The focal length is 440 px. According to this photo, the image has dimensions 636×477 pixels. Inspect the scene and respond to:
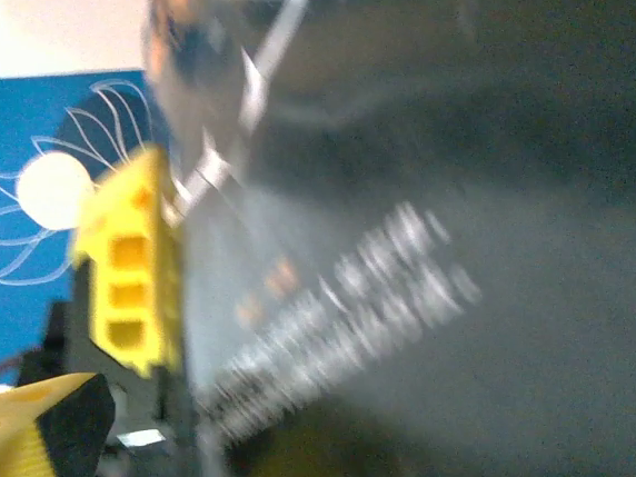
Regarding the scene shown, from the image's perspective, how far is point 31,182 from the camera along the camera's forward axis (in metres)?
0.56

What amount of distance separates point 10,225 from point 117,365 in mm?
569

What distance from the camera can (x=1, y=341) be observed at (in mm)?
573

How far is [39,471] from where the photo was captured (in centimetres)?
7.1

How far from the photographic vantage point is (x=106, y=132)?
0.57 meters

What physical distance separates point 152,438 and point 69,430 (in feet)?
0.21

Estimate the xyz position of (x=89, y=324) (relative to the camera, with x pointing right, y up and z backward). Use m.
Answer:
(-0.065, -0.024, -0.120)

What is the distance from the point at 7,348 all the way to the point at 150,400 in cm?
59.2

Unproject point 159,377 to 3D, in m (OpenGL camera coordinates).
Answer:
(-0.048, -0.042, -0.129)

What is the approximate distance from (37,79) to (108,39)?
0.354 feet

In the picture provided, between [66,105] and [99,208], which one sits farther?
[66,105]

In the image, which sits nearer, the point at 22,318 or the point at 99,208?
the point at 99,208

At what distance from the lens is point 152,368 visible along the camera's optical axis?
12.7 cm

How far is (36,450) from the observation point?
0.232ft

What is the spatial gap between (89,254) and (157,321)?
0.03 m

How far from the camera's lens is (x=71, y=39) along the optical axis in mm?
557

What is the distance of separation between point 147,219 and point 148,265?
1.3cm

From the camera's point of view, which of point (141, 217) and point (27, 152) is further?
point (27, 152)

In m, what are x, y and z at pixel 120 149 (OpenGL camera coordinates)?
(-0.265, 0.119, -0.572)

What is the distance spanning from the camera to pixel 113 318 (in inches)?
4.75

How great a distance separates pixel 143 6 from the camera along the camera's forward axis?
1.847 feet
